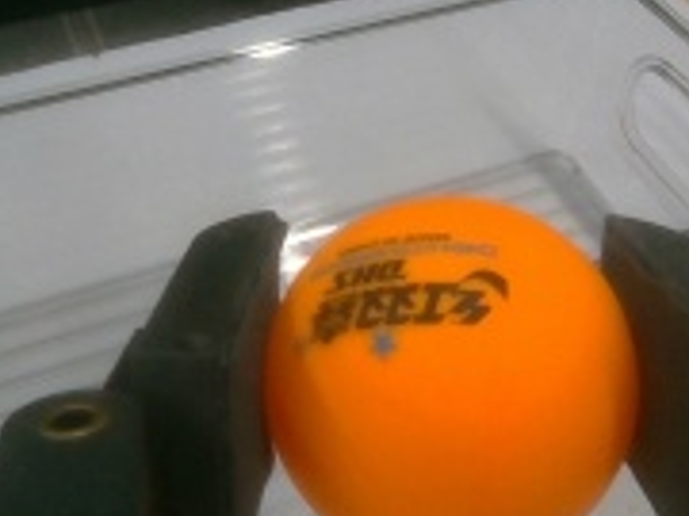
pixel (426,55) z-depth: 240 millimetres
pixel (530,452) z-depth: 68 millimetres
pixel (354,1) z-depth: 358 millimetres
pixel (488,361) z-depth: 67 millimetres
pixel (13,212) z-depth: 223 millimetres
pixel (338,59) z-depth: 227 millimetres
